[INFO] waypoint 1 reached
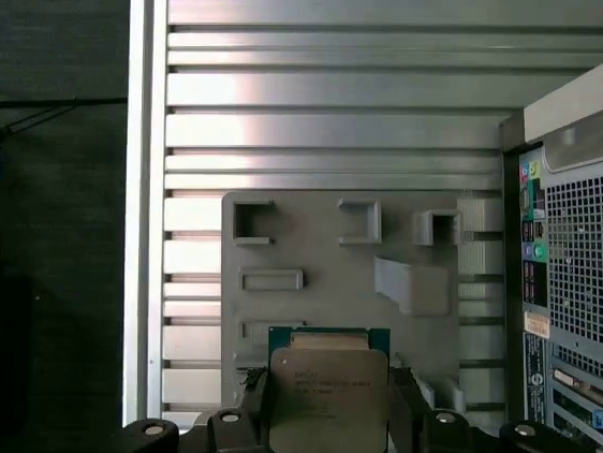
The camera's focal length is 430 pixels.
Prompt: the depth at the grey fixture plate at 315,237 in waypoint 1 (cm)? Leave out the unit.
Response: 39.4

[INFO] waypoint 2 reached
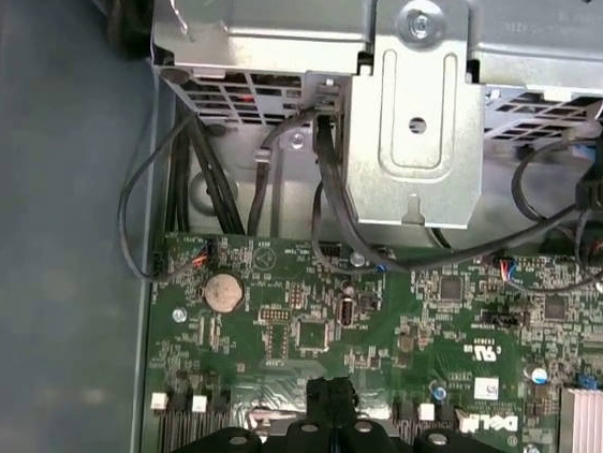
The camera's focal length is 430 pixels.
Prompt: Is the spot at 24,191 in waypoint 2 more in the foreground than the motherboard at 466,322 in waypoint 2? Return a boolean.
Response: True

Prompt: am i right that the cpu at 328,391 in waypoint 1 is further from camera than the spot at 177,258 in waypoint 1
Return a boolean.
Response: False

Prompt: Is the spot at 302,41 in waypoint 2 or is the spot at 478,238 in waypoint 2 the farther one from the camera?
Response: spot at 478,238 in waypoint 2

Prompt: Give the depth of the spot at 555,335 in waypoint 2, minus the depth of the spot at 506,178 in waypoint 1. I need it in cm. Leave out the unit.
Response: -15.0

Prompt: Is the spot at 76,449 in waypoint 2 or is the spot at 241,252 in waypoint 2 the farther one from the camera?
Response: spot at 241,252 in waypoint 2

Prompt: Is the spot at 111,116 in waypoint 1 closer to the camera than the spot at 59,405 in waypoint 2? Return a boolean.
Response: False

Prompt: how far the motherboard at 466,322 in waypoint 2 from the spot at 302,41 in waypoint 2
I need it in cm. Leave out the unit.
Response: 16.9

